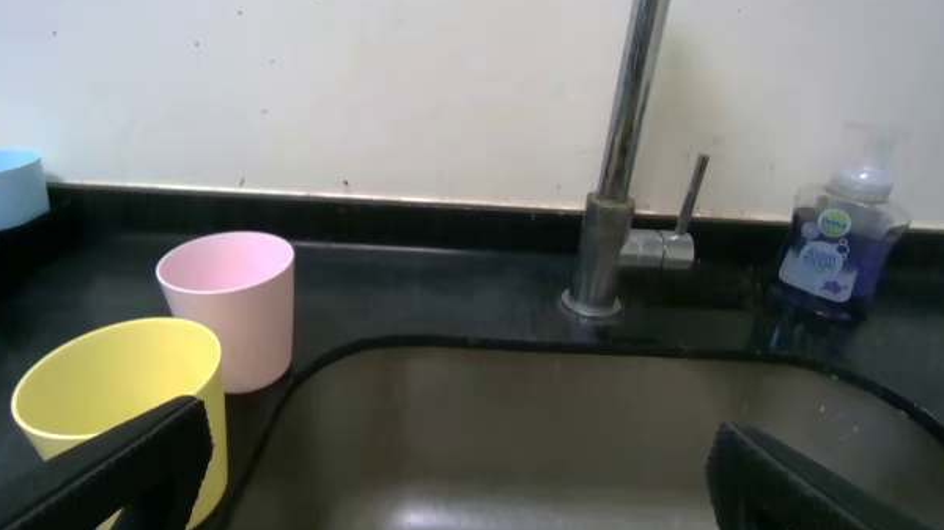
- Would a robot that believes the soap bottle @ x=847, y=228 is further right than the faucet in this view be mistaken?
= no
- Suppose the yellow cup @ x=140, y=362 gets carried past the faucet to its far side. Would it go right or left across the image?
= right
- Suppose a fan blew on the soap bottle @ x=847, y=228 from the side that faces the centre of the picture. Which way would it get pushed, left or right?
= right
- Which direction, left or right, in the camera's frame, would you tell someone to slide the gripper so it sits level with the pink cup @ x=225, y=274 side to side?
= left
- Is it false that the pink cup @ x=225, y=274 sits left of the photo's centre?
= no
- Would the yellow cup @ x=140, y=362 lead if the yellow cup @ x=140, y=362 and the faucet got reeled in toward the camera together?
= yes
